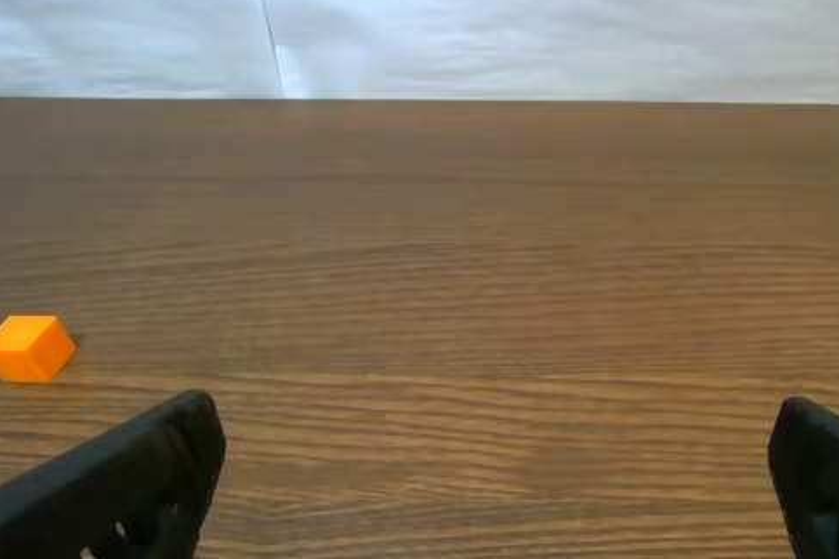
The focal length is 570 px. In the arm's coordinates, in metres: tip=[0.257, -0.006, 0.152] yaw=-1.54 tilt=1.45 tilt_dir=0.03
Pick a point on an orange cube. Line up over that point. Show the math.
Orange cube: at (28, 349)
Where the gripper would land: below the image
Gap right in the image ≈ -0.247 m
Gap up in the image ≈ 0.146 m
Image right, in the arm's axes = (cos(yaw), sin(yaw)) = (cos(-1.54), sin(-1.54)) = (0.031, -1.000)
Image up, in the arm's axes = (-sin(yaw), cos(yaw)) = (1.000, 0.031)
Move = gap right × image right + gap up × image up = -0.247 × (0.031, -1.000) + 0.146 × (1.000, 0.031) = (0.138, 0.252) m
Goal = tip + move = (0.257, -0.006) + (0.138, 0.252) = (0.395, 0.246) m
Distance to move = √(0.138² + 0.252²) = 0.287 m
Already lined up (within 0.02 m)? 0.287 ≥ 0.02, so no
